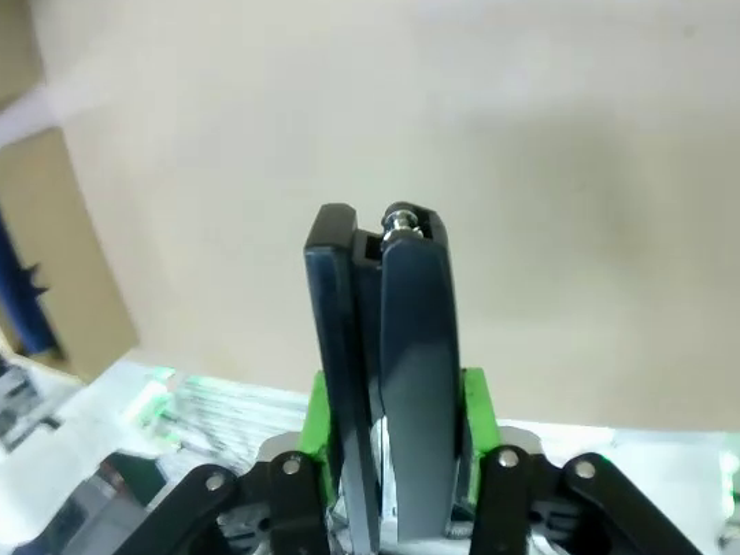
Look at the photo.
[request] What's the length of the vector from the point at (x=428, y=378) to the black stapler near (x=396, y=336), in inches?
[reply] 0.6 inches
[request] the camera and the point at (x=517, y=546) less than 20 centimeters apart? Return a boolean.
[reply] true
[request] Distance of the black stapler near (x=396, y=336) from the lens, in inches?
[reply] 4.5 inches
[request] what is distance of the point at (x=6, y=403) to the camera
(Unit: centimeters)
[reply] 186.1 centimeters
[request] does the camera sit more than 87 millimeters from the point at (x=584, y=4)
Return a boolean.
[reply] true
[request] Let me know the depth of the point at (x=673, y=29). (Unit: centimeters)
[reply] 18.7 centimeters
